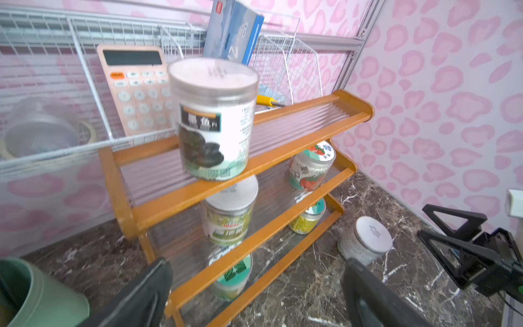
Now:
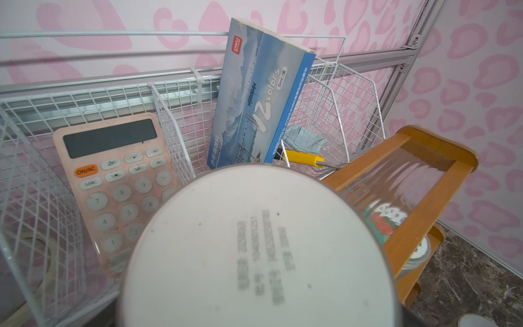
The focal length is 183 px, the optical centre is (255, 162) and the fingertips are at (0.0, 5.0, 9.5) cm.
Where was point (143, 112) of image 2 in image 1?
[153, 46]
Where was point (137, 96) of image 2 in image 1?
[150, 33]
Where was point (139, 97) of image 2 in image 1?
[151, 34]
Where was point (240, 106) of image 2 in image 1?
[220, 50]
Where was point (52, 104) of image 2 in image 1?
[98, 26]
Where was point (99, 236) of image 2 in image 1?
[125, 118]
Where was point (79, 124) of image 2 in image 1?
[112, 44]
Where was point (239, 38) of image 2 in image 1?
[221, 3]
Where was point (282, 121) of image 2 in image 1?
[244, 59]
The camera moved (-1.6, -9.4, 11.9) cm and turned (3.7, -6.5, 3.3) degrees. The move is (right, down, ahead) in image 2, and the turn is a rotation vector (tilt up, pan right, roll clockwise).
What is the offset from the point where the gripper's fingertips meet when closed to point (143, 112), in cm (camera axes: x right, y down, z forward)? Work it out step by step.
Match in image 1: (153, 46)
Lens distortion: small, but non-square pixels can throw off triangulation
Depth: about 19.9 cm
Right of the camera: about -12.2 cm
Down from the camera: about -5.1 cm
Offset = (right, down, depth) - fingertips = (-12.2, -5.1, 19.9) - (0.0, 5.0, 9.5) = (-12.2, -10.1, 10.4) cm
Between the fingers? no
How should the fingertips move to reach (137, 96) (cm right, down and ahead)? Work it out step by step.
Match in image 1: (150, 33)
Lens distortion: small
Corrected for the turn = (150, 33) rotated by (-3.7, 6.5, -3.3) degrees = (173, 61)
Disparity in x = 173 - 137 = 36 px
Pixels from centre = 173 - 255 = -82 px
Depth = (focal length * move right - pixels from centre * move ahead) / disparity = (183 * (-1.6) - (-82) * 11.9) / 36 = (-292.8 - (-975.8)) / 36 = 683 / 36 = 19.0 cm
Right of the camera: about -12.2 cm
Down from the camera: about -6.5 cm
Offset = (right, down, depth) - fingertips = (-12.2, -6.5, 19.0) - (0.0, 5.0, 9.5) = (-12.2, -11.5, 9.5) cm
Between the fingers? no
